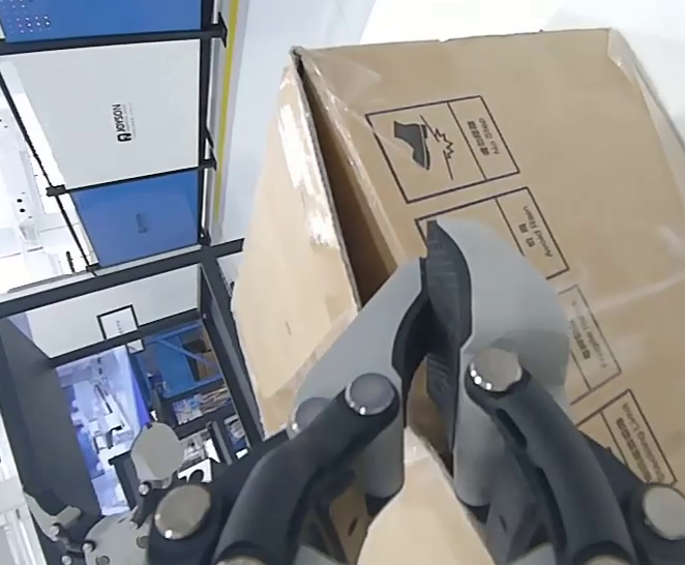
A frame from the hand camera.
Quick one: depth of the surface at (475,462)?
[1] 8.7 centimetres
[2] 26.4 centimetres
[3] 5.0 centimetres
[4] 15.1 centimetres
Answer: 1
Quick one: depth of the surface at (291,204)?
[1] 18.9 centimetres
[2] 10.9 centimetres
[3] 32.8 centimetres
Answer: 1
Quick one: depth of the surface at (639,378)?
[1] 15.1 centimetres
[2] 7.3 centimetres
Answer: 1
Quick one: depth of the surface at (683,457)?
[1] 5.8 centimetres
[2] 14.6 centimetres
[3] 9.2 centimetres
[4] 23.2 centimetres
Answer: 2
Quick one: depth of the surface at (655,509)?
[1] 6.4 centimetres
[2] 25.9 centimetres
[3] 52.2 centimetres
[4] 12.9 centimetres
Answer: 1
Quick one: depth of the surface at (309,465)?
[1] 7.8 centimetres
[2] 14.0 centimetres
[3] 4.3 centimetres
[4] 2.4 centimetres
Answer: 1
